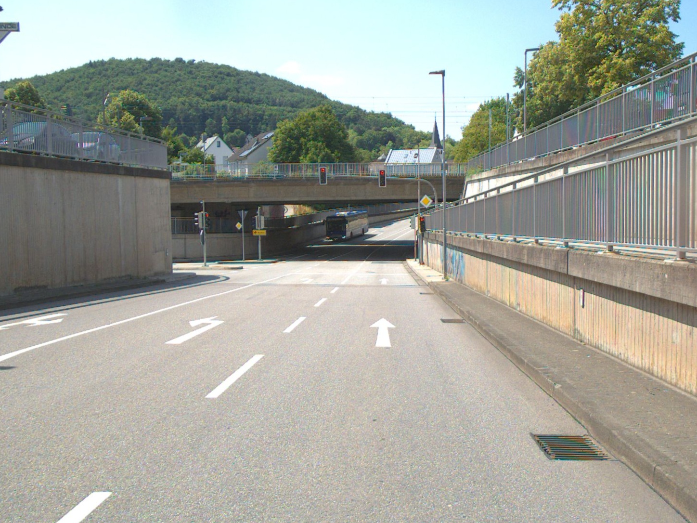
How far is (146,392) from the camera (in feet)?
26.4

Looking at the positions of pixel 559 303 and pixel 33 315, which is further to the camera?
pixel 33 315

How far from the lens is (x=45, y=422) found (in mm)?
6776

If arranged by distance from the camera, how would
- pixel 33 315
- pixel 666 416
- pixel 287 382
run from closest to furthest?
pixel 666 416, pixel 287 382, pixel 33 315

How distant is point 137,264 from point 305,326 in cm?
1812

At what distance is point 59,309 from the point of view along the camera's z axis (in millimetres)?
18044

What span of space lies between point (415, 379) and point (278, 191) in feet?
194

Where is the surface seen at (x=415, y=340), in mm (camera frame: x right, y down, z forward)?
(1093, 1233, 12735)

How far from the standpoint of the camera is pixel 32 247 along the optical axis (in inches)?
870

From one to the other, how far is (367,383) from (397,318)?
7.99 metres

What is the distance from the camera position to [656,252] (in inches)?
372

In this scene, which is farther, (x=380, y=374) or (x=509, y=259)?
(x=509, y=259)

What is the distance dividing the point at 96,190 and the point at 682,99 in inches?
752

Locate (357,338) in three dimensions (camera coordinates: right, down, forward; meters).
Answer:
(0.16, 1.21, 12.82)

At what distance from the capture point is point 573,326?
11721 mm

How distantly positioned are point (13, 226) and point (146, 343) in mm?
10723

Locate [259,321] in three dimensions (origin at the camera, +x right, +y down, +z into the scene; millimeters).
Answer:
(-1792, 1147, 15839)

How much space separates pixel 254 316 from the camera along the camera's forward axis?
1680 centimetres

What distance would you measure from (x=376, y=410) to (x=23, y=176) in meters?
17.3

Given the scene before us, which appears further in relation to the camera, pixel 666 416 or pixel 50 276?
pixel 50 276

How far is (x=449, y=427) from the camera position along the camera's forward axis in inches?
259

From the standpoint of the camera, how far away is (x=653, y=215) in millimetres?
8367

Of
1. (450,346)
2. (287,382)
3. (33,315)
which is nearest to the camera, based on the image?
(287,382)
